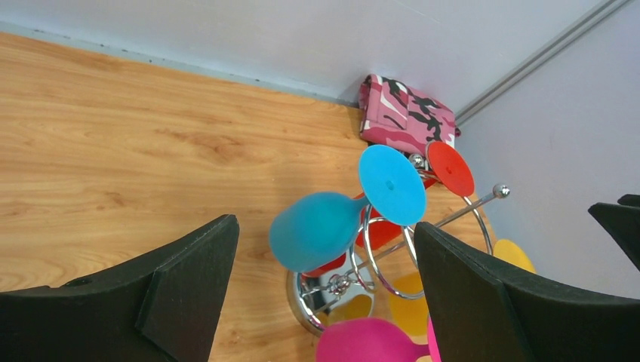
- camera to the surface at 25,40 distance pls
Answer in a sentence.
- Measured from the camera, the surface at 25,40 is 17.0 in away.
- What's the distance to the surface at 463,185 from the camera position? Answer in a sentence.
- In camera coordinates, the surface at 463,185 has a depth of 14.8 in.
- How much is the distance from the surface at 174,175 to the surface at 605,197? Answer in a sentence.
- The segment joining the surface at 174,175 and the surface at 605,197 has a length of 33.5 in.
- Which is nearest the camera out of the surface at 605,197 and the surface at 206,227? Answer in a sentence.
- Between the surface at 605,197 and the surface at 206,227, the one closer to the camera is the surface at 206,227.
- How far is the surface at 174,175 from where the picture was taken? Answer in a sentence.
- The camera's distance to the surface at 174,175 comes out to 17.8 in.
